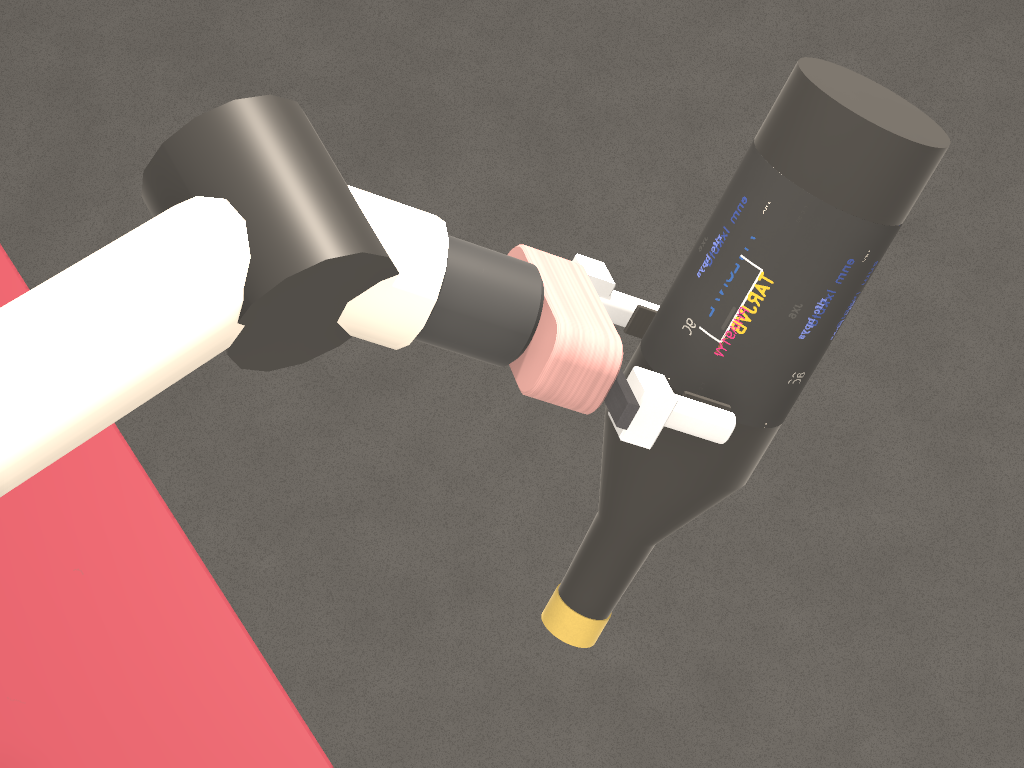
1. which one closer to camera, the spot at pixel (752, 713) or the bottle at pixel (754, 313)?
The bottle at pixel (754, 313)
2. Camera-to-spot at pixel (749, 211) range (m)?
0.95 m
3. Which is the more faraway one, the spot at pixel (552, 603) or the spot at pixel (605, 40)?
The spot at pixel (605, 40)
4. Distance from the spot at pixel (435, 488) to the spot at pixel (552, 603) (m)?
1.14 m
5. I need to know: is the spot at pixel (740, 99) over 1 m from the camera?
Yes
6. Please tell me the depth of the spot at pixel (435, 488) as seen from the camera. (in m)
2.20 m
